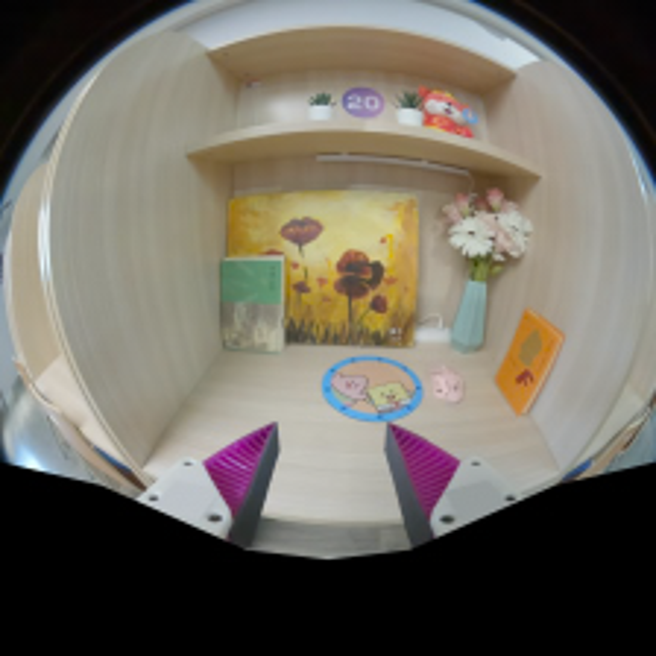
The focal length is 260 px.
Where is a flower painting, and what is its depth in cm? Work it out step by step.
Location: (323, 265)
Edges: (322, 191), (322, 341)
Size in pixels = 341 - 191 = 150 px
Actual size: about 38.6 cm
Depth = focal length * actual size / size in pixels = 260 * 38.6 / 150 = 66.9 cm
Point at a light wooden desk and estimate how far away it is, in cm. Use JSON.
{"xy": [308, 420], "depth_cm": 44.3}
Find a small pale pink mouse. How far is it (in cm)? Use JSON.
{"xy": [446, 385], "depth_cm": 47.5}
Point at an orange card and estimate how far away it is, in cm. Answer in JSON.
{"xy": [528, 358], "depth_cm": 39.6}
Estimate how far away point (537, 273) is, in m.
0.404
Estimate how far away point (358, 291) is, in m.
0.631
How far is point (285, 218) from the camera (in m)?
0.604
